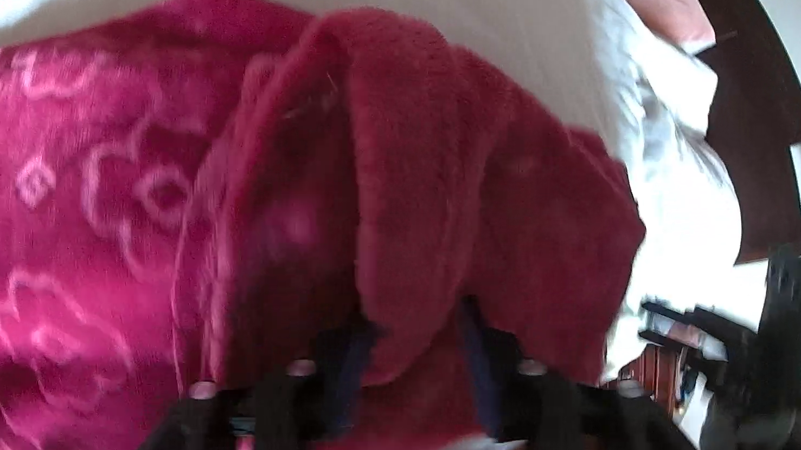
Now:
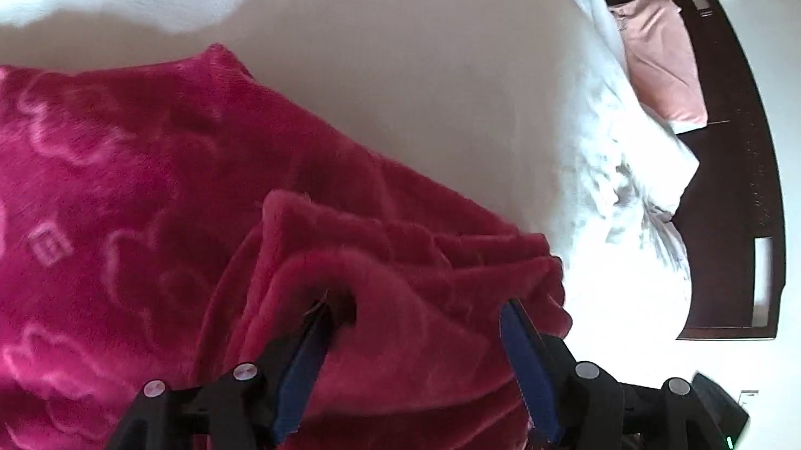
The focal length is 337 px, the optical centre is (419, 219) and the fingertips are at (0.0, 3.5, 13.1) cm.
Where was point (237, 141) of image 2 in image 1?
[219, 47]
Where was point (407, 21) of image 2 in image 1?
out of view
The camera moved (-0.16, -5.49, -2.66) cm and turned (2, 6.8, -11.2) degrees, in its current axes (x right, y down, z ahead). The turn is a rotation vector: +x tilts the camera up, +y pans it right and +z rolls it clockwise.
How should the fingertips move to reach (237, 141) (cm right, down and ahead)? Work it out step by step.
In image 1: (219, 47)
Lens distortion: too large to triangulate
Depth ≈ 13.4 cm
Right of the camera ≈ -8.3 cm
Down from the camera ≈ -3.5 cm
From the fingertips = (right, down, depth) − fingertips = (-8.3, -3.5, 13.4) − (0.0, 3.5, 13.1) = (-8.3, -7.0, 0.3) cm
Would the fingertips close on that exact spot? no
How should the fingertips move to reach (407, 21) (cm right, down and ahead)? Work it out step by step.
In image 1: out of view, so can't triangulate
Depth ≈ 22.7 cm
Right of the camera ≈ -1.0 cm
Down from the camera ≈ -15.2 cm
From the fingertips = (right, down, depth) − fingertips = (-1.0, -15.2, 22.7) − (0.0, 3.5, 13.1) = (-1.0, -18.7, 9.6) cm
Would the fingertips close on that exact spot? no
